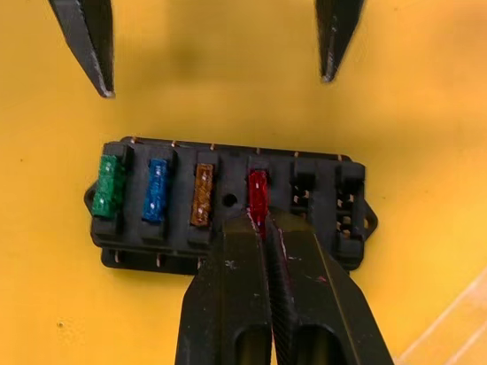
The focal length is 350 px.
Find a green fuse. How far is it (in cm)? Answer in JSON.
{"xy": [109, 185], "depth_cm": 11.6}
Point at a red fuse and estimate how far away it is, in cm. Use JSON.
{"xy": [258, 190], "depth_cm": 11.2}
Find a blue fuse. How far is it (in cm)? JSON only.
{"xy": [154, 190], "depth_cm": 11.6}
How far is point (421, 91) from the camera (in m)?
0.146
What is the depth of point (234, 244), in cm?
7.2
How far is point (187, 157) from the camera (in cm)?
12.5
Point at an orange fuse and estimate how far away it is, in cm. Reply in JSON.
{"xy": [202, 192], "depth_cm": 11.7}
